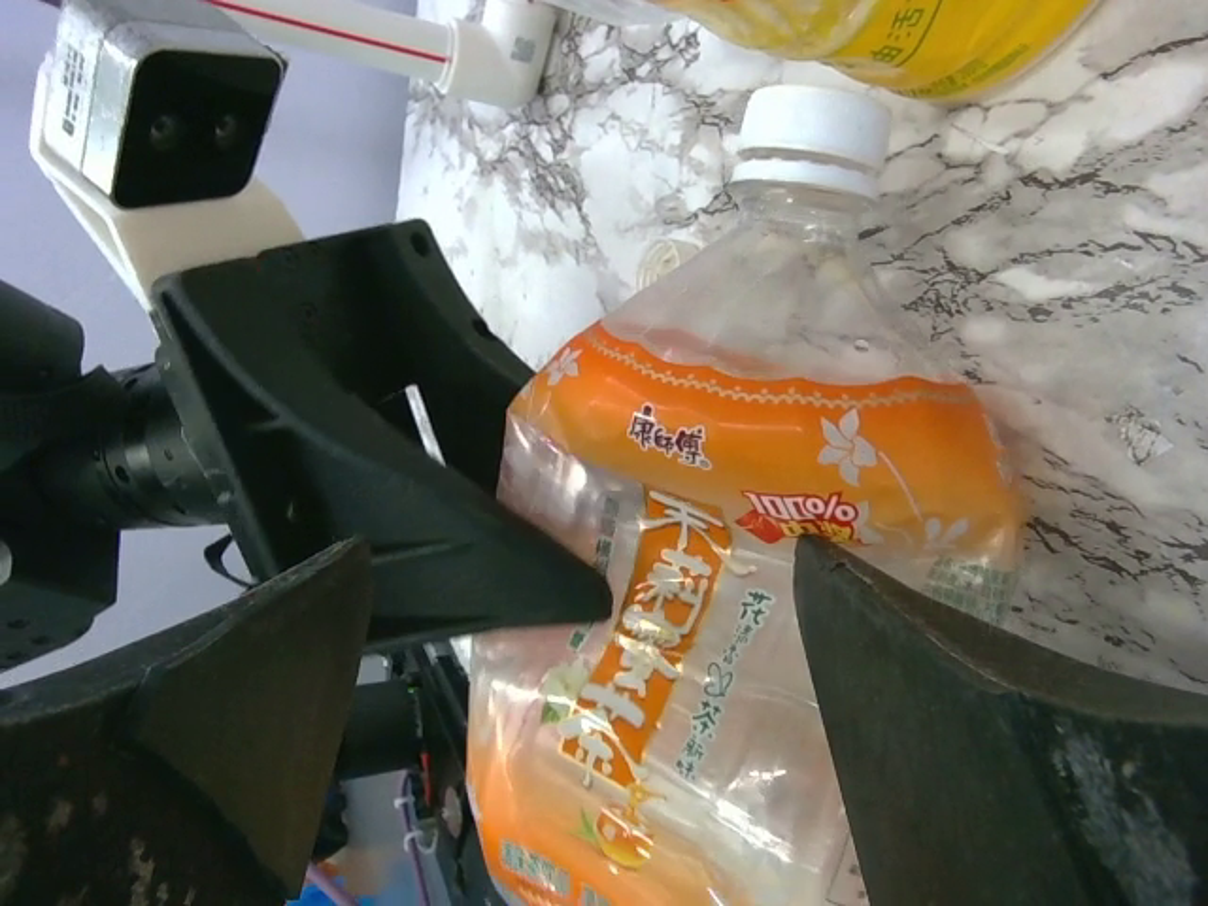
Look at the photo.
Measured end to end, the cap at [816, 136] is approximately three centimetres.
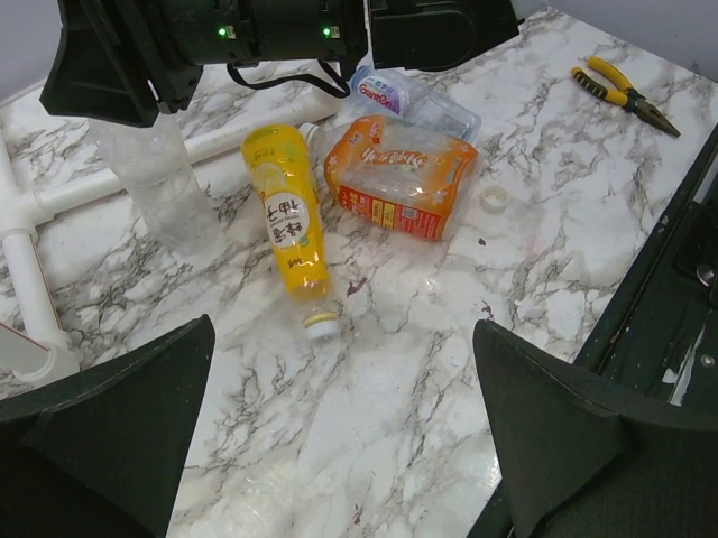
Measured end to end, the yellow bottle at [275, 151] is approximately twenty-two centimetres.
